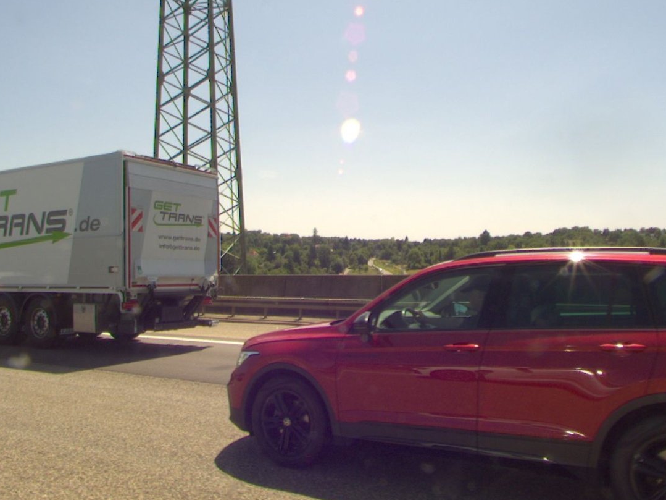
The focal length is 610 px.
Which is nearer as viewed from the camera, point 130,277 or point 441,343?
point 441,343

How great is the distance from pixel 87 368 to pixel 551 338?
8114mm

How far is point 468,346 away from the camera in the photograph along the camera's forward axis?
4019 millimetres

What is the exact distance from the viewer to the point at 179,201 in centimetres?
1215

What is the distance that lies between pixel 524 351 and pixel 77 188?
10198 millimetres

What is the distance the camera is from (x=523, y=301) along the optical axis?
13.0ft

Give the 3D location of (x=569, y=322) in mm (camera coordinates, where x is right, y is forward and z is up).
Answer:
(1457, 3749, -432)

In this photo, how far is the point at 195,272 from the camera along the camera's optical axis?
12337mm

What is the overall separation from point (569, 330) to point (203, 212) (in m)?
10.00

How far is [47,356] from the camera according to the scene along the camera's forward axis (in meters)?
11.1

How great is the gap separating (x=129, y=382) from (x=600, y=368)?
669 centimetres

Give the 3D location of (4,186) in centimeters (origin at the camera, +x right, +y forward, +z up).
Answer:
(-706, 1294, 130)

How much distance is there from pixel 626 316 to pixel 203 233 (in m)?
10.1

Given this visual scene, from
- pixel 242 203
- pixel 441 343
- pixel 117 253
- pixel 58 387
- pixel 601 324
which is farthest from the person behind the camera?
pixel 242 203

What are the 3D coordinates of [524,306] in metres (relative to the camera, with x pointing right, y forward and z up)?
(1.28, 4.06, -0.36)

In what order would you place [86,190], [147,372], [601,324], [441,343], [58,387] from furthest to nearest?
[86,190], [147,372], [58,387], [441,343], [601,324]

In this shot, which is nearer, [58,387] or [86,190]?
[58,387]

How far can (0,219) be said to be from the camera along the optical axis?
42.7 feet

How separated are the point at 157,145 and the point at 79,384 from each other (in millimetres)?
47293

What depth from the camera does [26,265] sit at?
12500mm

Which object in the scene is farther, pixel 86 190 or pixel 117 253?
pixel 86 190

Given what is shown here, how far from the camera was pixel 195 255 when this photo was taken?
12.5 metres

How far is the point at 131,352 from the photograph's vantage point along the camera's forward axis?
38.3 feet
